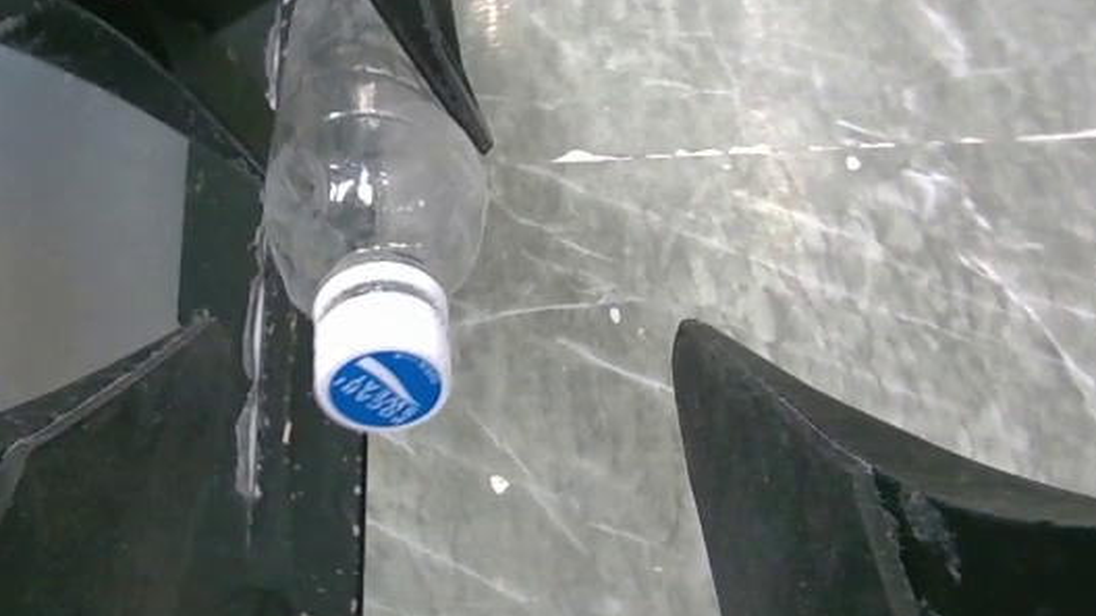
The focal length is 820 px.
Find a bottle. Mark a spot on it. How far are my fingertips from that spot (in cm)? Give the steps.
Where the fingertips would meet: at (449, 340), depth: about 14.9 cm
Bottle: at (376, 196), depth: about 20.1 cm
Forward = object depth - fingertip depth = 20.1 - 14.9 = 5.2 cm
Right of the fingertips: about -2.0 cm
Down from the fingertips: about -2.9 cm
Straight-line distance = sqrt(forward^2 + right^2 + down^2) = sqrt(5.2^2 + (-2.0)^2 + (-2.9)^2) = 6.3 cm
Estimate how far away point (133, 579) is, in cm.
11.0
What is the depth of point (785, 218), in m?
0.414
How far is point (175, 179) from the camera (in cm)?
49.3
